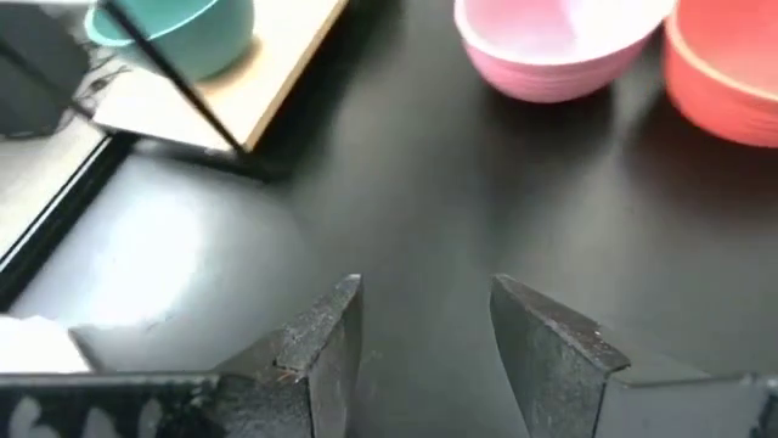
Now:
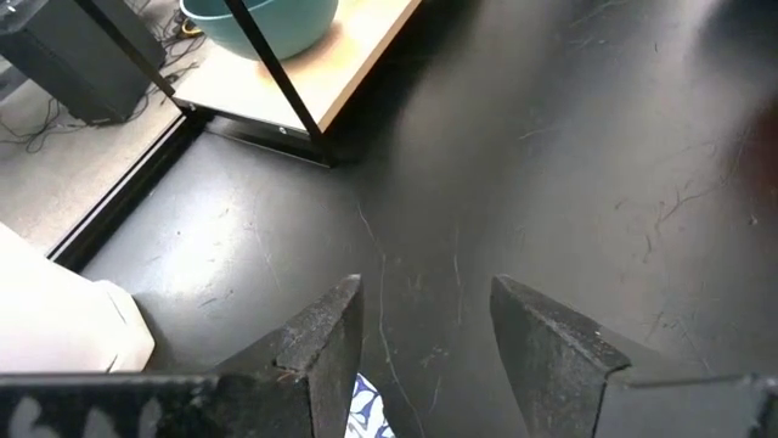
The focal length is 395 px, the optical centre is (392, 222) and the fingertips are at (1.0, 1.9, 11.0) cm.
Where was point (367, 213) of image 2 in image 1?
[307, 227]
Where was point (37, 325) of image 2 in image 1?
out of view
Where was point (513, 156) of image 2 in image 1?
[454, 165]
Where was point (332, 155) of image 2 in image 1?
[264, 170]
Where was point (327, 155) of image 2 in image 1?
[259, 170]
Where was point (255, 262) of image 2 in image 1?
[195, 284]
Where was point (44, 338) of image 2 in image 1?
out of view
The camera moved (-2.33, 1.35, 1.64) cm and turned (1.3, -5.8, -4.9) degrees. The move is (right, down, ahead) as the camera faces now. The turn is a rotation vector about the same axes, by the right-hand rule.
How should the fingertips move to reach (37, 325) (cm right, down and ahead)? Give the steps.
Match in image 1: out of view, so can't triangulate
Estimated depth ~ 23.8 cm
Right of the camera ~ -21.7 cm
Down from the camera ~ 6.3 cm
From the fingertips = (right, down, depth) - fingertips = (-21.7, 6.3, 23.8) - (1.0, 1.9, 11.0) = (-22.7, 4.4, 12.8) cm
Between the fingers? no
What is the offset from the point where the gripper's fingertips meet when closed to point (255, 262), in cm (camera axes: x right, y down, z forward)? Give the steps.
Match in image 1: (195, 284)
Lens distortion: small, but there's too little parallax to triangulate reliably
Estimated depth ~ 32.9 cm
Right of the camera = (x - centre x) * depth / focal length = (255 - 392) * 32.9 / 395 = -11.4 cm
Down from the camera = (y - centre y) * depth / focal length = (262 - 222) * 32.9 / 395 = 3.3 cm
From the fingertips = (right, down, depth) - fingertips = (-11.4, 3.3, 32.9) - (1.0, 1.9, 11.0) = (-12.4, 1.4, 21.9) cm
Between the fingers? no
